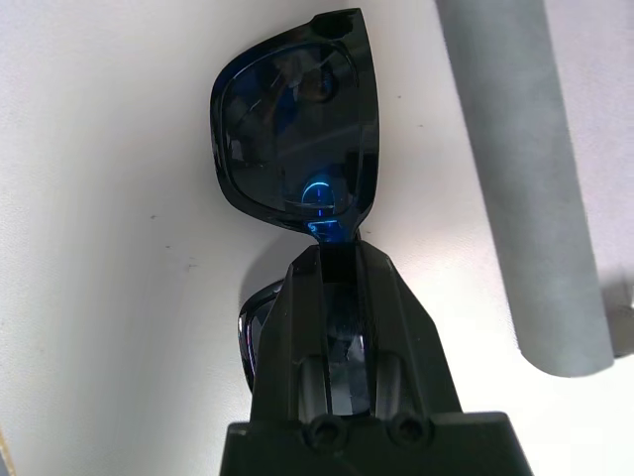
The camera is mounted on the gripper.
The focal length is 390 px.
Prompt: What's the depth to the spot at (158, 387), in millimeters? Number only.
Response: 146

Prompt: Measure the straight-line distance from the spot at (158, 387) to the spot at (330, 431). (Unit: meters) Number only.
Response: 0.107

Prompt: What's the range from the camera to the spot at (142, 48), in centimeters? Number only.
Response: 13.3

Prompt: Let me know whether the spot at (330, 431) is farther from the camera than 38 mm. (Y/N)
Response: Y

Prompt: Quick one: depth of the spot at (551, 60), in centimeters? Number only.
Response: 12.3

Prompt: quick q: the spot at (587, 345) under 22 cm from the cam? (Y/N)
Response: Y

